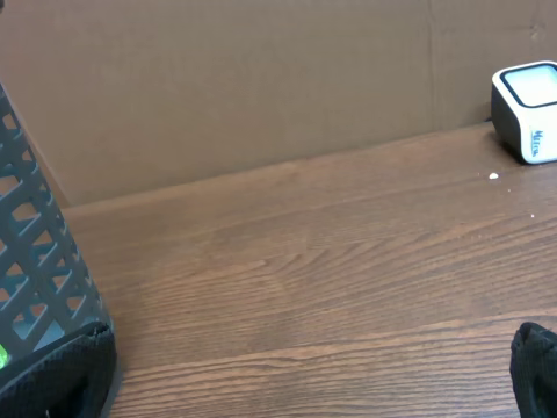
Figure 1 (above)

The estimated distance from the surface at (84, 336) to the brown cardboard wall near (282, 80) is 543 mm.
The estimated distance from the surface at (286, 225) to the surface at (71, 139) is 436 mm.
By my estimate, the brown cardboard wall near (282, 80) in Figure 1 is 577 mm from the camera.
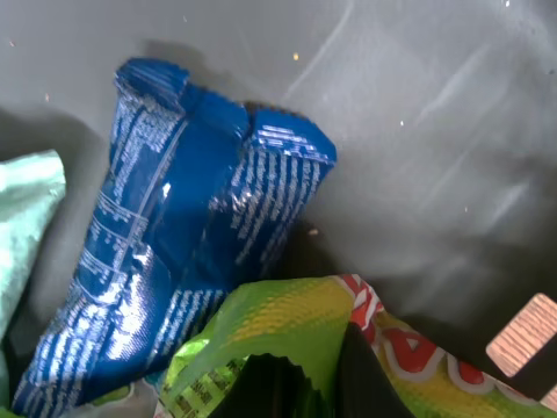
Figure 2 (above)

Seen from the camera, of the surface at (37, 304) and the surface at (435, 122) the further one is the surface at (37, 304).
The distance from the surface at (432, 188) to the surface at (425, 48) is 43 mm.
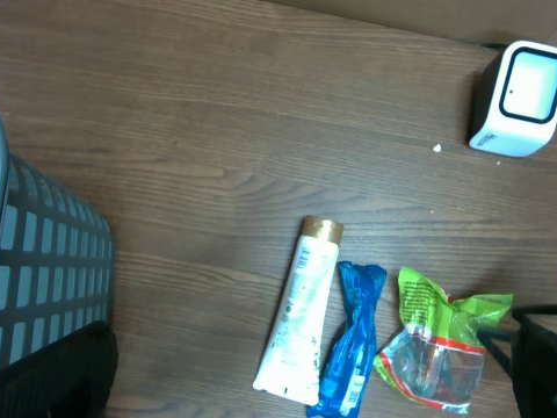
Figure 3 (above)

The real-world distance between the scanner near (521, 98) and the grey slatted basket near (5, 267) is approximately 534 mm.
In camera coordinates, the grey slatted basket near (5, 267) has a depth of 240 mm.
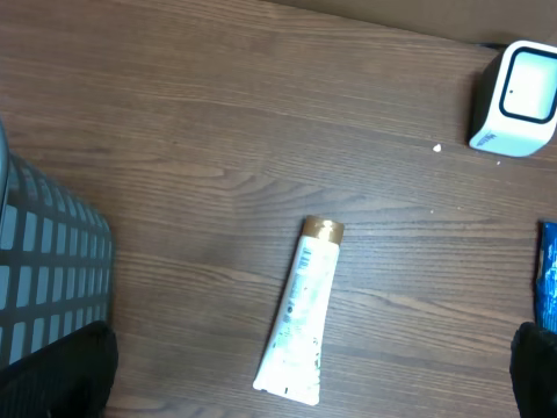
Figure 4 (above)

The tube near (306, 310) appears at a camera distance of 431 mm.
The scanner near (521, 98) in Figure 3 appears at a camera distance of 440 mm.
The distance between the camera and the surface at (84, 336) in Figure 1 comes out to 86 mm.
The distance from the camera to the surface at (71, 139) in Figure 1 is 666 mm.
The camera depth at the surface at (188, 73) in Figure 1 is 589 mm.
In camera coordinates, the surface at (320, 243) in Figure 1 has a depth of 413 mm.
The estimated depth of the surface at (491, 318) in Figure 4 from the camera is 463 mm.
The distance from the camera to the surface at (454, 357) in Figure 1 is 256 mm.
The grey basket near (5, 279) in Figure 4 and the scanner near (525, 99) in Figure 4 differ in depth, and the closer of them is the grey basket.
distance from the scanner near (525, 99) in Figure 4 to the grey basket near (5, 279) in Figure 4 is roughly 538 mm
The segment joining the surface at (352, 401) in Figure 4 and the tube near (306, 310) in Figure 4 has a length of 130 mm.
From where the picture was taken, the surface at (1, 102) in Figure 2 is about 118 mm away.
